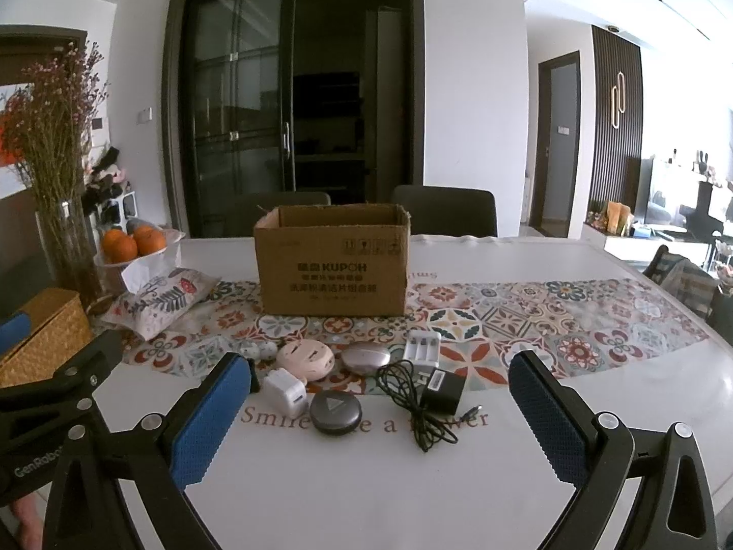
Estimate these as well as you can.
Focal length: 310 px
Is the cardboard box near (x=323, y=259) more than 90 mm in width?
yes
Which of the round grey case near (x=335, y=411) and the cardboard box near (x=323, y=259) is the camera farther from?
the cardboard box
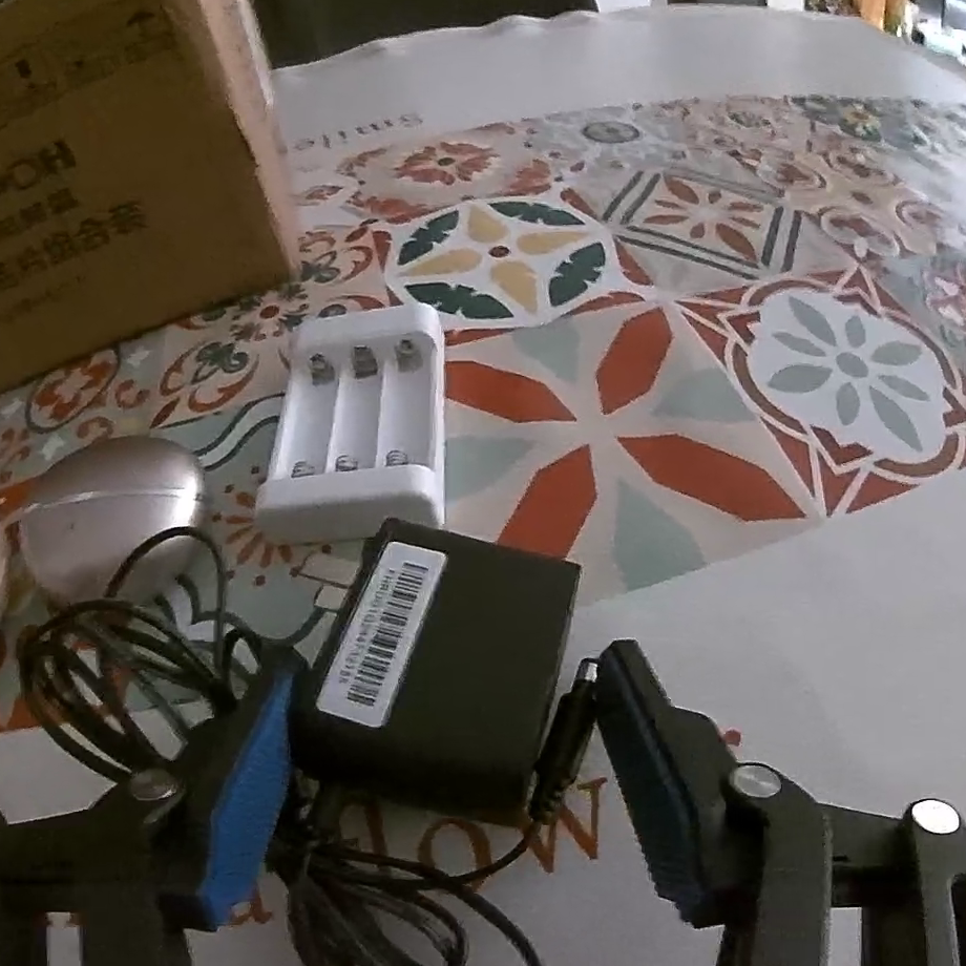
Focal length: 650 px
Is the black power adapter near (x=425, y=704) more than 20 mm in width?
yes
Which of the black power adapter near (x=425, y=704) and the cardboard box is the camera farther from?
the cardboard box
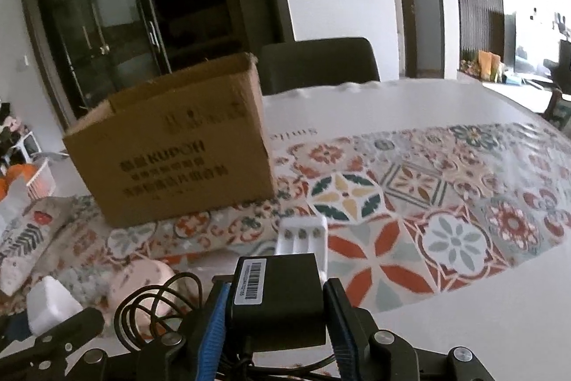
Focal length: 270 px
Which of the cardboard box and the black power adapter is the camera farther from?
the cardboard box
